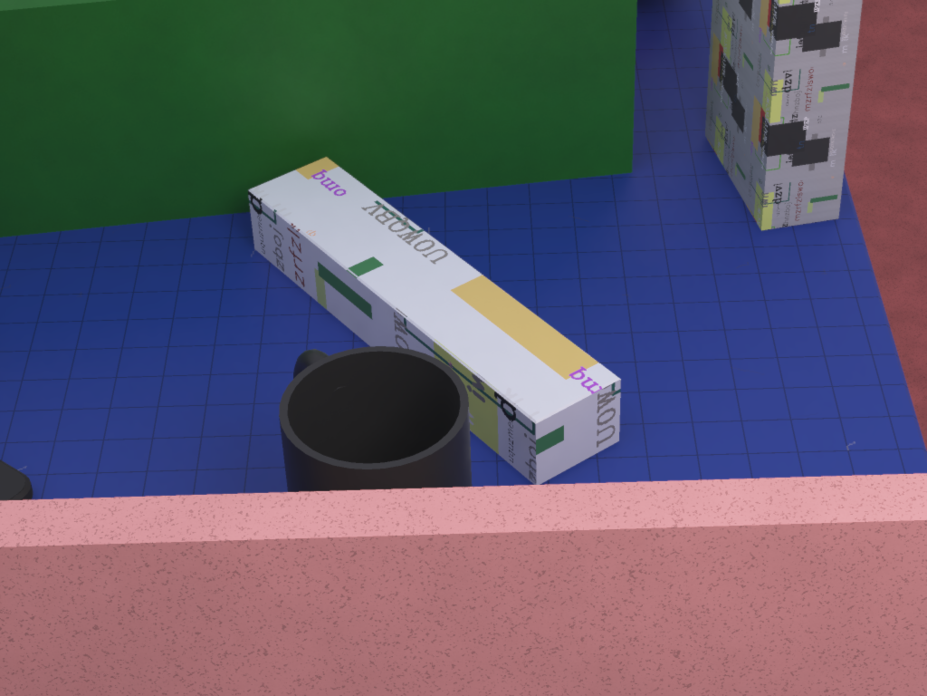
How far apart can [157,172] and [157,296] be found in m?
0.07

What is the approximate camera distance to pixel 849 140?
2625 millimetres

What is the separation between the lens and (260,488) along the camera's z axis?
2.606ft

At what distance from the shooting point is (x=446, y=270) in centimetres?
84.8

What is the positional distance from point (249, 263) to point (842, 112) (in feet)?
0.93

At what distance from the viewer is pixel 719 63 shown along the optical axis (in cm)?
94.7

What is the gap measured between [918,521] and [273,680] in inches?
7.98

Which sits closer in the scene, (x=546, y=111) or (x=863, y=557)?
(x=863, y=557)

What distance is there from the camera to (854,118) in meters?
2.67

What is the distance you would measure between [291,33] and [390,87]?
55 mm

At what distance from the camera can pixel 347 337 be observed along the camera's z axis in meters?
0.87

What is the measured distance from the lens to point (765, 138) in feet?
2.94

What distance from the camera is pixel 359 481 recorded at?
669mm

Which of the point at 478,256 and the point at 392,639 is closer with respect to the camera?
the point at 392,639

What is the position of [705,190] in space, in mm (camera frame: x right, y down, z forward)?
(118, -76, 952)

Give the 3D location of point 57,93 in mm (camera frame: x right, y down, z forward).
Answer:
(-186, -116, 895)

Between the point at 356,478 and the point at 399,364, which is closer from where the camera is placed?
the point at 356,478
